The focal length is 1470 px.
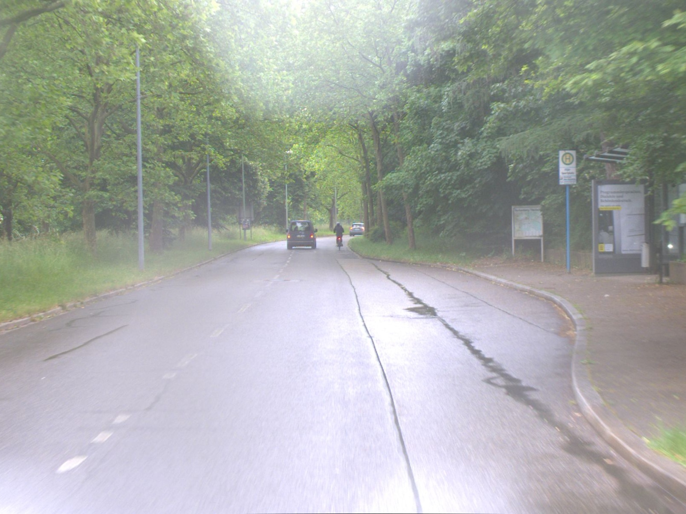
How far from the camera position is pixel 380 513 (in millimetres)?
8293

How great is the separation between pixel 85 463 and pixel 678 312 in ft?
48.5

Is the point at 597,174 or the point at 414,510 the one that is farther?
the point at 597,174

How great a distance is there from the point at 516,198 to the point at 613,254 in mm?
15059

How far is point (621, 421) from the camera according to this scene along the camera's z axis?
1102cm

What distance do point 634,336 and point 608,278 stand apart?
15.6 m

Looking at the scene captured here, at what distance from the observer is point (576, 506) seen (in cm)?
825

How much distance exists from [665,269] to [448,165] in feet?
60.5

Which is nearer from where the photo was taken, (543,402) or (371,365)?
(543,402)

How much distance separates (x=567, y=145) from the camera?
41164 millimetres

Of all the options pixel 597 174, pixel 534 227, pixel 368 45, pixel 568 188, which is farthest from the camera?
pixel 368 45

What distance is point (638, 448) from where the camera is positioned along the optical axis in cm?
993

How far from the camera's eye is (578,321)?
23014mm

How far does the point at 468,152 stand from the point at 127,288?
18.4 m

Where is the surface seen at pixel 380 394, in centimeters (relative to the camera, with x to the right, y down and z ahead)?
(36, 129, 1389)

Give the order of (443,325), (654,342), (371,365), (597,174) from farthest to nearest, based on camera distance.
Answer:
(597,174) > (443,325) > (654,342) > (371,365)

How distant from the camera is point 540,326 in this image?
22273mm

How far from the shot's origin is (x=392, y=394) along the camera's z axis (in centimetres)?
1409

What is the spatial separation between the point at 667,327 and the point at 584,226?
908 inches

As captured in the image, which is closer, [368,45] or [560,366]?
[560,366]

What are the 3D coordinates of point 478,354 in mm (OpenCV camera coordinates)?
(1648, 1182, 17831)

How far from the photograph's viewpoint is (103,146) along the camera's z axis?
169 feet

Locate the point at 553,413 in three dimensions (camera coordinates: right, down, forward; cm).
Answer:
(175, 130, 1222)
